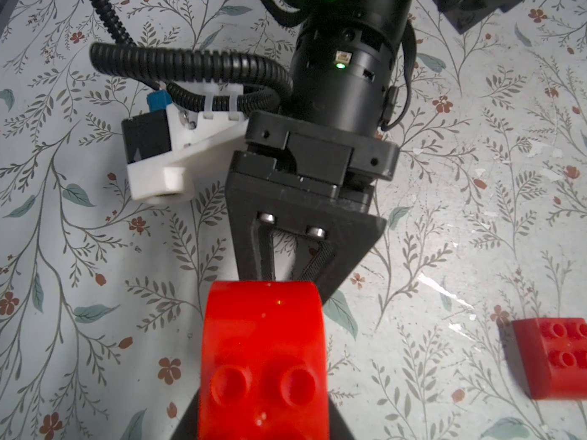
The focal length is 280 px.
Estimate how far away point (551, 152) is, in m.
0.245
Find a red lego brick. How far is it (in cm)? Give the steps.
Pixel: (264, 418)
Opposite edges: (201, 387), (326, 387)
Span in the image = 326 - 201 = 125 px
Actual span ~ 3.1 cm
Distance from the camera = focal length * actual span / span in the image = 280 * 3.1 / 125 = 6.9 cm
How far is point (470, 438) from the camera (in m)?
0.180
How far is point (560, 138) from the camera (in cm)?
24.9
